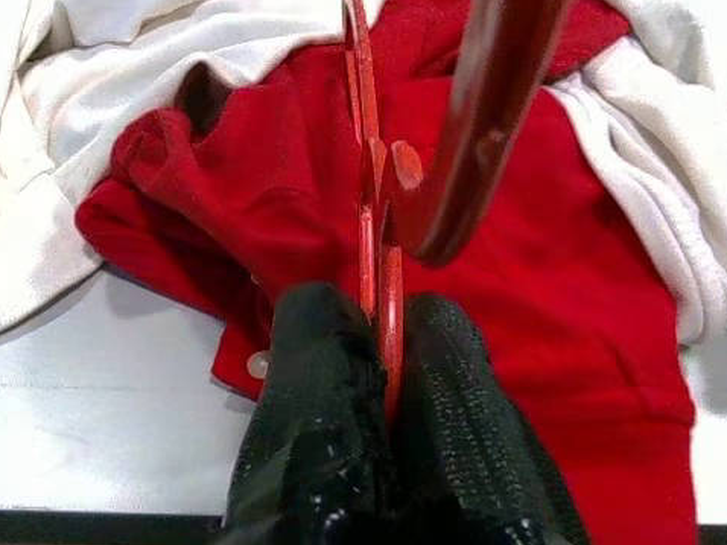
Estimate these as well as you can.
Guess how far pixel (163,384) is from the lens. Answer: About 193 mm.
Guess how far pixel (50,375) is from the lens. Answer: About 191 mm.
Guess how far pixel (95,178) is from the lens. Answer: About 226 mm.
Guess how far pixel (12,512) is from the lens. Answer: About 159 mm.
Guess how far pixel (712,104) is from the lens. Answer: About 255 mm.
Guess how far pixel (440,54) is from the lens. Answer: About 287 mm.
